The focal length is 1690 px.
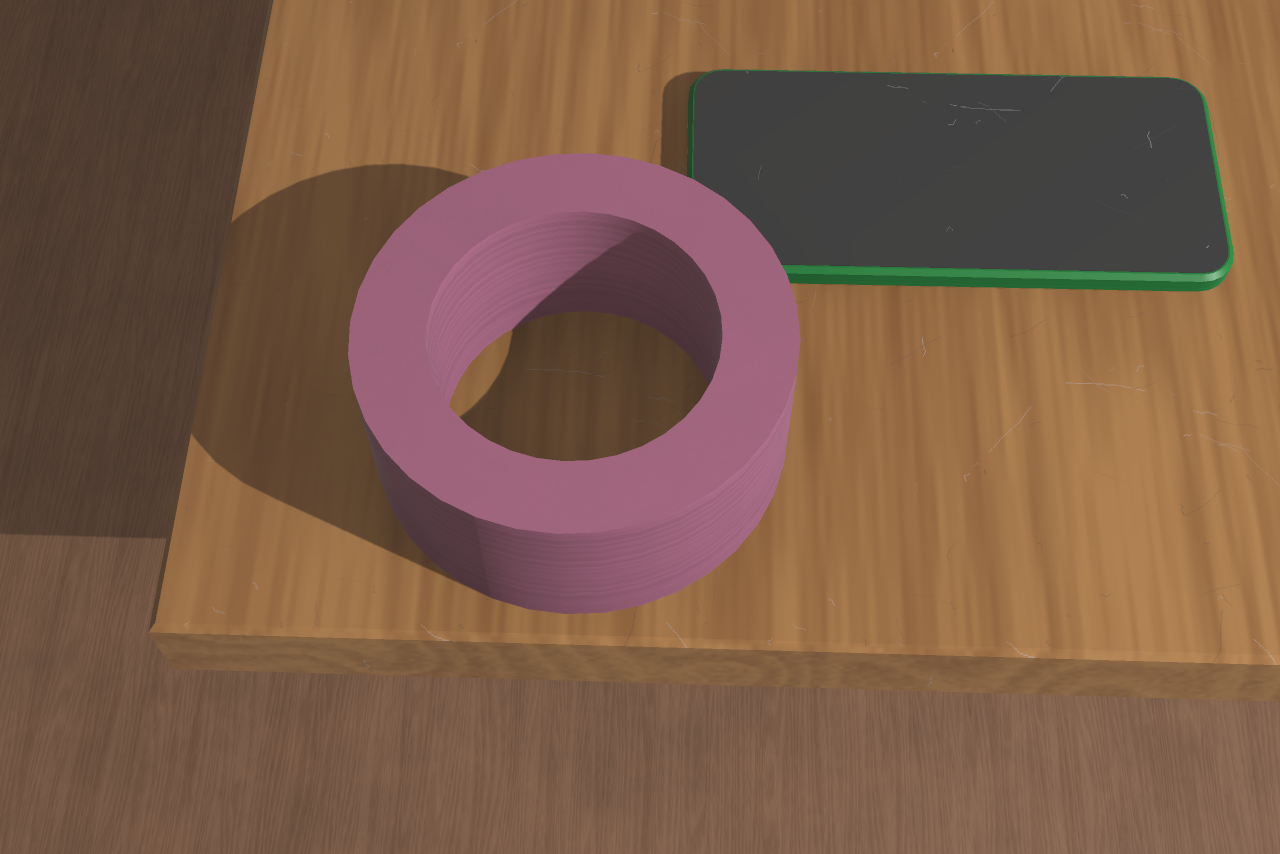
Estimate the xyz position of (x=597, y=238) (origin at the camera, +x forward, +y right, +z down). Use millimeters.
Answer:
(461, -12, -51)

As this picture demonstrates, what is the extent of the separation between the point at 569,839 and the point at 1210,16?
2.460 feet

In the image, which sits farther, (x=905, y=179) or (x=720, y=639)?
(x=905, y=179)

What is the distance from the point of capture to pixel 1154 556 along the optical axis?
1.486 ft

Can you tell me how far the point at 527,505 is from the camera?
40.8 cm

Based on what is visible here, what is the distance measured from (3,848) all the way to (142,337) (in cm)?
40.8

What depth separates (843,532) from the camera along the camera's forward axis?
45.7 cm

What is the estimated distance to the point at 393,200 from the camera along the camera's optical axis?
1.685ft

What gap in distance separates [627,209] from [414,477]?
9.6 centimetres

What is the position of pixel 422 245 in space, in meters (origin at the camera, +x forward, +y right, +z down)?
(0.446, -0.057, -0.048)

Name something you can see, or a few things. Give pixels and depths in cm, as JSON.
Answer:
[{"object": "phone", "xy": [968, 177], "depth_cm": 50.6}]

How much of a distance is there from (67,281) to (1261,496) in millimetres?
1106

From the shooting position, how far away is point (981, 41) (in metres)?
0.544

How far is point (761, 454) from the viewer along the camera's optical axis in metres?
0.420

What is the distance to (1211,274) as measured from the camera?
489 millimetres

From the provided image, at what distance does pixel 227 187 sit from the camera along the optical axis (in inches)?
55.35

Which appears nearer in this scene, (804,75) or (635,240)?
(635,240)

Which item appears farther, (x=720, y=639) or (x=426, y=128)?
(x=426, y=128)
